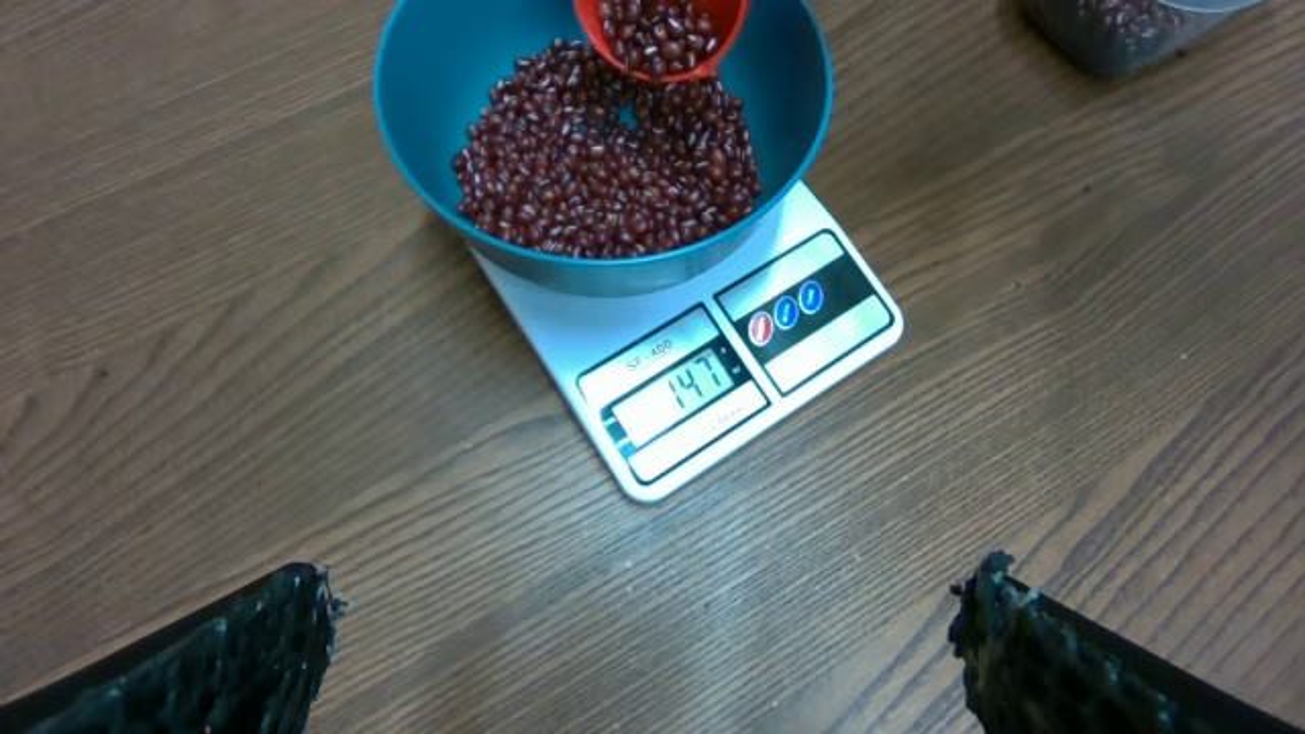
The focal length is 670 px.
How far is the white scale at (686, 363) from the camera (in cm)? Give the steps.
Actual size ≈ 15.2 cm
Edges: (556, 386), (827, 212)
Size in the image = sqrt((827 - 556)^2 + (386 - 212)^2) = 322 px
Depth = focal length * actual size / size in the image = 670 * 15.2 / 322 = 31.6 cm
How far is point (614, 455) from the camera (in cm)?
27.9
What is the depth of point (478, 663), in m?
0.266
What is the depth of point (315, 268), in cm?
32.4
